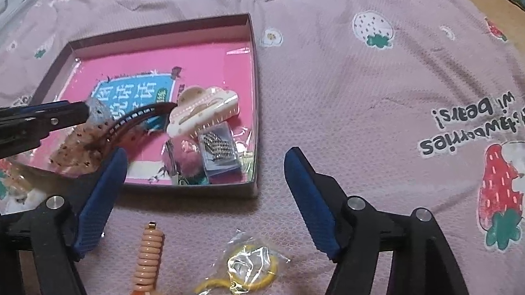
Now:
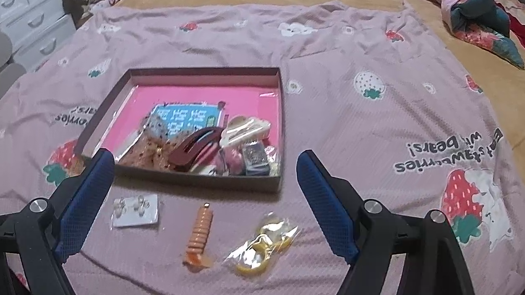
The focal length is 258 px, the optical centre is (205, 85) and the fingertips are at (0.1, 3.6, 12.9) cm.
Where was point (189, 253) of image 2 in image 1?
[135, 292]
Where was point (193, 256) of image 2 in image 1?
out of view
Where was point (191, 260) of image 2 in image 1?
out of view
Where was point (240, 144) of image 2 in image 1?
[195, 130]
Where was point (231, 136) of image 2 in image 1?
[182, 119]
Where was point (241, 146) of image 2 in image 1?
[197, 133]
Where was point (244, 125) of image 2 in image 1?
[201, 101]
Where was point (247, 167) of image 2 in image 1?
[207, 164]
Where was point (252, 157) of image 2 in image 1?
[213, 149]
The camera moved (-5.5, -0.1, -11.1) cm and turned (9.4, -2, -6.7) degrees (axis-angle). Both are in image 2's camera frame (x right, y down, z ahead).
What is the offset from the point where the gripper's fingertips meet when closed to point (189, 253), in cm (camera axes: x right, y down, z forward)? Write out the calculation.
Same point in image 1: (135, 292)
Lens distortion: too large to triangulate
Depth ≈ 23.7 cm
Right of the camera ≈ -1.8 cm
Down from the camera ≈ 18.3 cm
Offset = (right, down, depth) - fingertips = (-1.8, 18.3, 23.7) - (0.1, 3.6, 12.9) = (-1.9, 14.7, 10.8) cm
Would the fingertips close on that exact spot? no
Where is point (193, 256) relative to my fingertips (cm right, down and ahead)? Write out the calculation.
Same point in image 1: out of view, so can't triangulate
Depth ≈ 23.2 cm
Right of the camera ≈ -1.3 cm
Down from the camera ≈ 18.4 cm
Offset = (right, down, depth) - fingertips = (-1.3, 18.4, 23.2) - (0.1, 3.6, 12.9) = (-1.4, 14.8, 10.3) cm
Would the fingertips close on that exact spot? no
